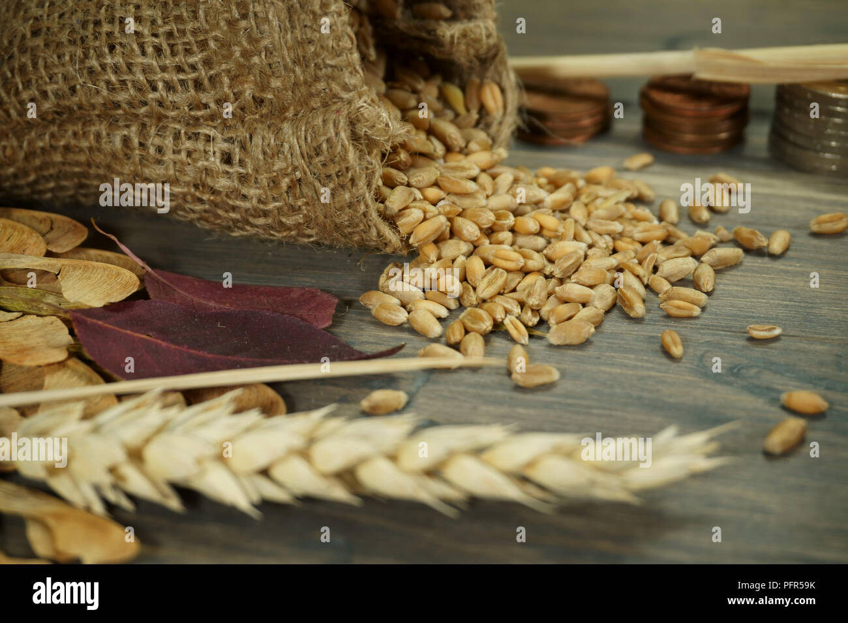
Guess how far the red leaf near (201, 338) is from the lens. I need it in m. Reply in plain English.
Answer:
The depth of the red leaf near (201, 338) is 0.162 meters.
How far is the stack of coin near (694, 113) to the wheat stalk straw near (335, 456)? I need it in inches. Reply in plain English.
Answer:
Between the stack of coin near (694, 113) and the wheat stalk straw near (335, 456), the distance is 4.4 inches.
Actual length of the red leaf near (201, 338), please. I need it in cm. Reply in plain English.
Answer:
Judging from the image, the red leaf near (201, 338) is about 4.7 centimeters long.
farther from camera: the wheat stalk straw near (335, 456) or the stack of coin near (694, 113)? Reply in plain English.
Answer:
Seen from the camera, of the wheat stalk straw near (335, 456) and the stack of coin near (694, 113) the further one is the stack of coin.
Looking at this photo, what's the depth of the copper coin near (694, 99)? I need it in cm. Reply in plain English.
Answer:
The z-distance from the camera to the copper coin near (694, 99) is 21.8 centimeters.
